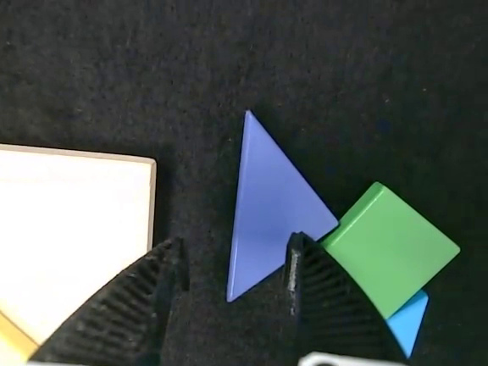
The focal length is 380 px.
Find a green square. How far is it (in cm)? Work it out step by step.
Location: (390, 246)
Opposite edges: (349, 210), (424, 285)
Size in the image = √((424 - 349)² + (285 - 210)²) = 106 px
Actual size ≈ 3.6 cm
Depth = focal length × actual size / size in the image = 380 × 3.6 / 106 = 12.9 cm
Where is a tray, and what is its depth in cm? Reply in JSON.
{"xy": [47, 230], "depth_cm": 13.8}
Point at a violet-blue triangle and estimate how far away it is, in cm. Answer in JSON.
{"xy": [272, 203], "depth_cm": 12.4}
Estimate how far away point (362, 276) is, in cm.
13.1
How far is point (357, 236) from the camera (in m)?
0.13
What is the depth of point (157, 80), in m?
0.12
